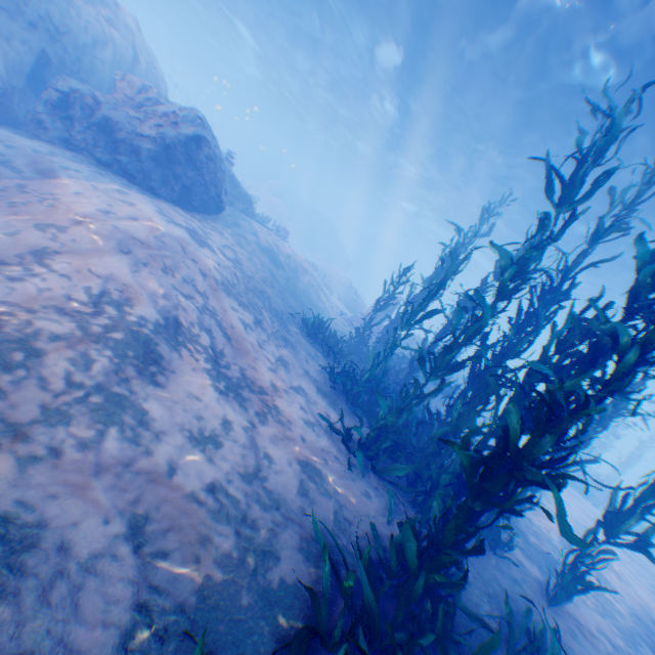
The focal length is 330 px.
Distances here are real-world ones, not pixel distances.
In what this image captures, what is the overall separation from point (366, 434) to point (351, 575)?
3.12 m

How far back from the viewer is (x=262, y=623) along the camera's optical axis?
2.54 m

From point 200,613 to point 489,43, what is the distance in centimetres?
1829

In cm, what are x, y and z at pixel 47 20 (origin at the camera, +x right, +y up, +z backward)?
(-845, 925, -988)

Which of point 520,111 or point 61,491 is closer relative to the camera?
point 61,491

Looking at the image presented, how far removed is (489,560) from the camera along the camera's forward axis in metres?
5.58

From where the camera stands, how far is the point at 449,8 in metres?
12.6

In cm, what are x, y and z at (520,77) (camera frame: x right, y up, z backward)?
(780, 1012, -1324)

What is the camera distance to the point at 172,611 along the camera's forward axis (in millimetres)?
2262

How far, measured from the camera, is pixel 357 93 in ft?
76.1

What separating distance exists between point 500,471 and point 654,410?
56.7 feet

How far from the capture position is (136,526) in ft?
8.46

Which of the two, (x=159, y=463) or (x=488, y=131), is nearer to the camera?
(x=159, y=463)

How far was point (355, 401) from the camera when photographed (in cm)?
759

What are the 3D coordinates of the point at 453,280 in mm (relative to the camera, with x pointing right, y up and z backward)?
(24700, 9100, -64000)

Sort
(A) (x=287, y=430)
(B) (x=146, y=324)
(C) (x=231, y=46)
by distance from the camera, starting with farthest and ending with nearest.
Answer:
(C) (x=231, y=46) > (A) (x=287, y=430) > (B) (x=146, y=324)

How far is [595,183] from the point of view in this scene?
5.28 m

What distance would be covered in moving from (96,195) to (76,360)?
15.6 feet

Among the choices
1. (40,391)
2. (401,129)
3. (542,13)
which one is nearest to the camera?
(40,391)

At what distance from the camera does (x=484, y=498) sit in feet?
10.5

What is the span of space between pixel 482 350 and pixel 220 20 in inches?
1423

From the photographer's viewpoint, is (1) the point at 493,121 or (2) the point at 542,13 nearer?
(2) the point at 542,13

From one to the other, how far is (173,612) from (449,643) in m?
2.88
